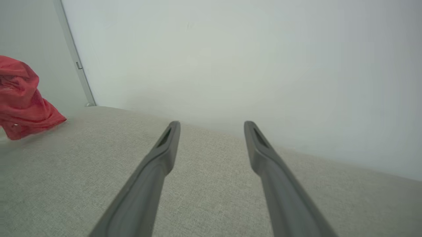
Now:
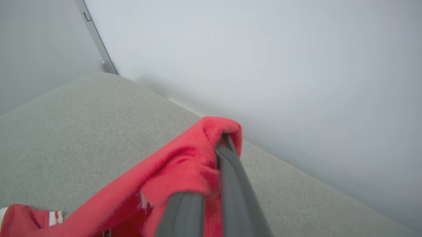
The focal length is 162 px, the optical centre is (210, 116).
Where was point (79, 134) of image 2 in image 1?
[88, 138]
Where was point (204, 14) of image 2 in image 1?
[185, 52]
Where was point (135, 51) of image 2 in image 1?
[124, 89]
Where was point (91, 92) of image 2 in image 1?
[90, 115]
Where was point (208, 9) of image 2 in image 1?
[187, 48]
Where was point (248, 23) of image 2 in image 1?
[215, 53]
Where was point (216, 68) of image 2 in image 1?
[196, 89]
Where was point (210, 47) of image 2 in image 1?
[190, 74]
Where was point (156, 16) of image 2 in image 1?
[146, 58]
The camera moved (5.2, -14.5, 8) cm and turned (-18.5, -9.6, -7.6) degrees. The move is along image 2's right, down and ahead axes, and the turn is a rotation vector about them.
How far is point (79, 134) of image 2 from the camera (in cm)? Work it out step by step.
Same point in image 1: (88, 138)
Lens distortion: small
Corrected for the turn = (88, 138) rotated by (18.5, 9.6, 7.6) degrees = (126, 72)
Parallax in y = 72 - 134 = -62 px
Pixels from centre = 72 - 116 = -44 px
Depth = (focal length · move down - pixels from centre · move ahead) / parallax = (162 · (-14.5) - (-44) · 8) / (-62) = (-2349 - (-352)) / (-62) = -1997 / (-62) = 32.2 cm
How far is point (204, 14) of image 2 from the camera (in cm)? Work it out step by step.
Same point in image 1: (185, 52)
Lens distortion: small
Corrected for the turn = (185, 52) rotated by (18.5, 9.6, 7.6) degrees = (225, -21)
Parallax in y = -21 - 14 = -35 px
Pixels from centre = -21 - 116 = -137 px
Depth = (focal length · move down - pixels from centre · move ahead) / parallax = (162 · (-14.5) - (-137) · 8) / (-35) = (-2349 - (-1096)) / (-35) = -1253 / (-35) = 35.8 cm
